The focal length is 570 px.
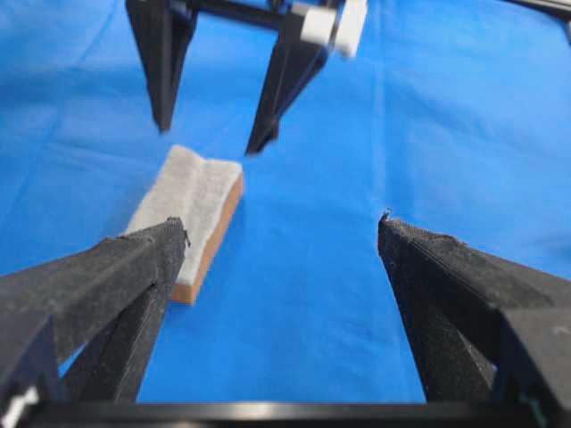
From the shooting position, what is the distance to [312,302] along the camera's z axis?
371mm

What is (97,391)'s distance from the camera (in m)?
0.124

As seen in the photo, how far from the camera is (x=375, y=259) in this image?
40.1 centimetres

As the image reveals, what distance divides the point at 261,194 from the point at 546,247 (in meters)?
0.220

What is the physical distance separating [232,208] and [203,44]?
211mm

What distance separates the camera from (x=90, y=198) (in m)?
0.402

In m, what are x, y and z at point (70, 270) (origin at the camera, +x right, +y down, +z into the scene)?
(-0.041, 0.012, 0.114)

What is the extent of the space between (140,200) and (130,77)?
14.2cm

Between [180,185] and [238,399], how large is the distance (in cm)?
14.4

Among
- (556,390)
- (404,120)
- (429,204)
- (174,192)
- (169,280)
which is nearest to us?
(556,390)

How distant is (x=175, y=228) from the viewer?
0.155 m

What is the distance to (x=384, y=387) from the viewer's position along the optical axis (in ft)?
1.113

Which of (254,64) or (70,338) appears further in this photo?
(254,64)

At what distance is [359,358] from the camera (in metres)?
0.350

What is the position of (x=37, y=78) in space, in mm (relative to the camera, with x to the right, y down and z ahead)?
(-201, -111, 476)

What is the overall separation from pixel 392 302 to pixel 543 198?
18.3 centimetres

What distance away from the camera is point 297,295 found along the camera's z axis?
1.223ft

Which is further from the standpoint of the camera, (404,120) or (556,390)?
(404,120)

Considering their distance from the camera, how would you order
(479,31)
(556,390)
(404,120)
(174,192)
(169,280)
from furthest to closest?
(479,31) > (404,120) > (174,192) > (169,280) > (556,390)

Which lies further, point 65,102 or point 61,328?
point 65,102

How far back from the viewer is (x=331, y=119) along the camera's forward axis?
0.496 m

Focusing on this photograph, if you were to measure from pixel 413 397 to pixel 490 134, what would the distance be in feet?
0.902

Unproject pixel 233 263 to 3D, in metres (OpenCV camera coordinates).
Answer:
(-0.028, 0.036, 0.382)
